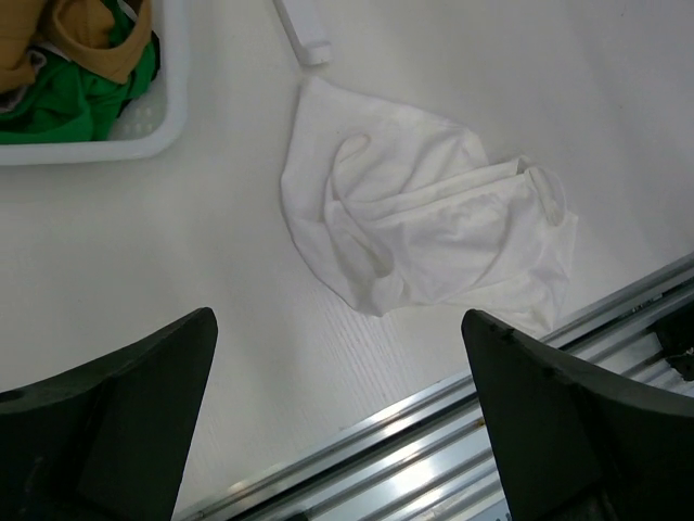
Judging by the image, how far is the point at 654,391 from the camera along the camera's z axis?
7.7cm

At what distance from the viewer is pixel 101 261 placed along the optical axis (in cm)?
36.7

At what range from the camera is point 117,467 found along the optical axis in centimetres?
8.4

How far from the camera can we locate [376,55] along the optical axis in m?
0.44

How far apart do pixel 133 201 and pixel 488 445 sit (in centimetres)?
40.4

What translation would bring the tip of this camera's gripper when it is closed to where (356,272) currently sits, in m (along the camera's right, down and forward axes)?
(0.009, -0.011, 0.254)

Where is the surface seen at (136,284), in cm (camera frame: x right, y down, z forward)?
(-18.7, 1.8, 36.9)

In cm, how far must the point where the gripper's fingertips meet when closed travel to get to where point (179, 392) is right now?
5.8

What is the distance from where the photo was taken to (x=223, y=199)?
1.290ft

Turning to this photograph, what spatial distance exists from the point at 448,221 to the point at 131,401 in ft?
1.23

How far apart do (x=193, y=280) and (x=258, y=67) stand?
0.717 feet

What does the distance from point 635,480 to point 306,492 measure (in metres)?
0.36

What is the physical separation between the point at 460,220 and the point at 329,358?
19.0 cm

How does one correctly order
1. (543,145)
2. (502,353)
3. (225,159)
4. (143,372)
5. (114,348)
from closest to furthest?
(143,372)
(502,353)
(114,348)
(225,159)
(543,145)

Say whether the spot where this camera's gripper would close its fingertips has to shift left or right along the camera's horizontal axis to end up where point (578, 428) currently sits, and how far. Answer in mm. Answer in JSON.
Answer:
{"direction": "right", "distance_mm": 45}

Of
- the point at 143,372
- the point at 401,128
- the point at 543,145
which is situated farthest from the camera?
the point at 543,145

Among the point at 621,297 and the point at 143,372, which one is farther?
the point at 621,297

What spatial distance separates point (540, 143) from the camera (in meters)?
0.46

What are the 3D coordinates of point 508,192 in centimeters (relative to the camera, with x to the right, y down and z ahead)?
(16.8, -7.6, 44.5)

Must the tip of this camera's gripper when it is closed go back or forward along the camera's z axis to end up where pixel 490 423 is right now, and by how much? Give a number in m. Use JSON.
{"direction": "back", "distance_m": 0.025}

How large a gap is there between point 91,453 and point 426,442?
369 mm

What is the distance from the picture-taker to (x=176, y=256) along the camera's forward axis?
1.242 feet

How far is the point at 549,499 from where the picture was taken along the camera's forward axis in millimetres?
89

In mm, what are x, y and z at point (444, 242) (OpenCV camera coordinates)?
(95, -22, 420)

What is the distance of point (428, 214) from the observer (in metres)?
0.42

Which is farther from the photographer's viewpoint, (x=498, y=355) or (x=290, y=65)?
(x=290, y=65)

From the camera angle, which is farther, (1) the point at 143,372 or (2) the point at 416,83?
(2) the point at 416,83
